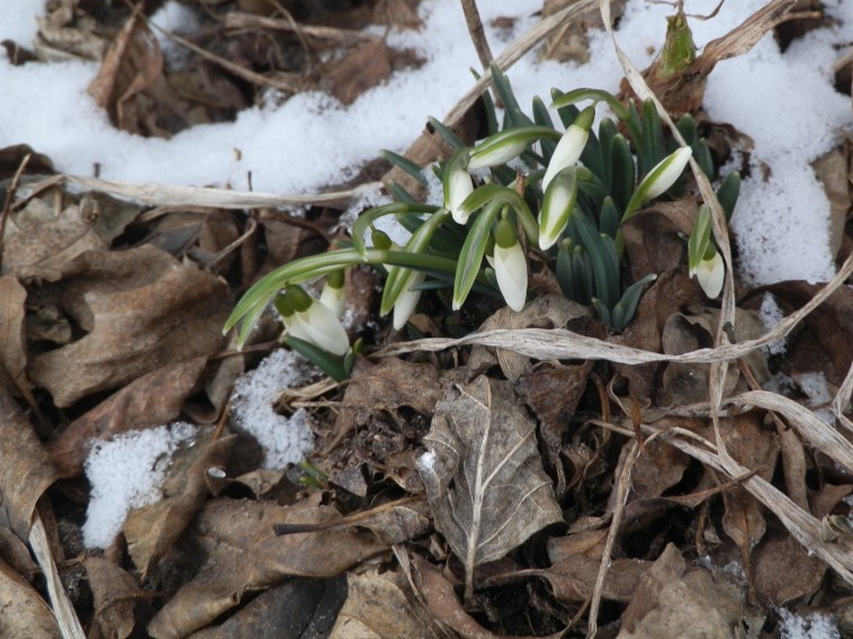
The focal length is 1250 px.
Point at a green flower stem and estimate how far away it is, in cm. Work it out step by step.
Position in the image: (322, 268)
Edges: (230, 315), (452, 259)
Size in pixels = sqrt((452 - 230)**2 + (315 - 259)**2) = 229 px
Actual size ~ 5.9 cm
Depth = focal length * actual size / size in pixels = 1250 * 5.9 / 229 = 32.2 cm
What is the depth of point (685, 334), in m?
0.33
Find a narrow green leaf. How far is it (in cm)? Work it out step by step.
Position in the image: (474, 253)
Edges: (454, 308), (494, 200)
Size in pixels = sqrt((494 - 454)**2 + (308 - 200)**2) = 115 px
Actual size ~ 2.8 cm
Depth = focal length * actual size / size in pixels = 1250 * 2.8 / 115 = 30.4 cm
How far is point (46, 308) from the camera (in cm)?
36.7
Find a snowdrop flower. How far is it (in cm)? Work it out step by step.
Position in the image: (510, 266)
Edges: (502, 221), (518, 311)
Size in pixels = sqrt((518 - 502)**2 + (311 - 221)**2) = 91 px
Actual size ~ 2.3 cm
Depth = focal length * actual size / size in pixels = 1250 * 2.3 / 91 = 31.6 cm
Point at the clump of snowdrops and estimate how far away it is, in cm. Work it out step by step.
Position in the image: (509, 221)
Edges: (230, 320), (707, 149)
Size in pixels = sqrt((707 - 230)**2 + (320 - 149)**2) = 507 px
Actual size ~ 13.3 cm
Depth = focal length * actual size / size in pixels = 1250 * 13.3 / 507 = 32.8 cm
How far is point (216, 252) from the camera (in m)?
0.39
